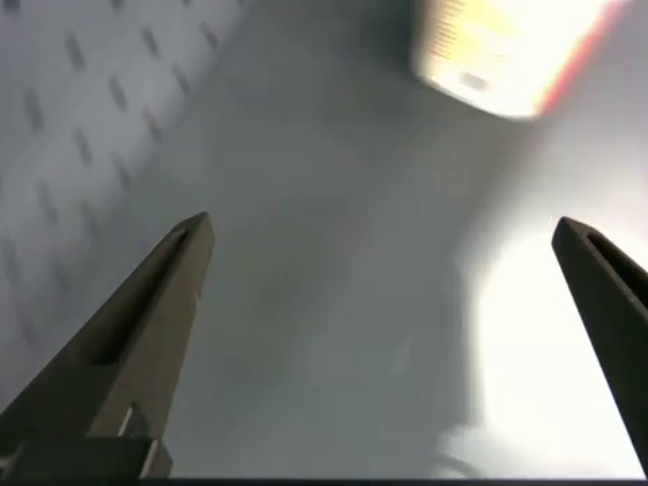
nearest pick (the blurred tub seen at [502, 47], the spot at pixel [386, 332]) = The blurred tub seen at [502, 47]
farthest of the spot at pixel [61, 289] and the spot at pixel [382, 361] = The spot at pixel [61, 289]
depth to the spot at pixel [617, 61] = 8 in
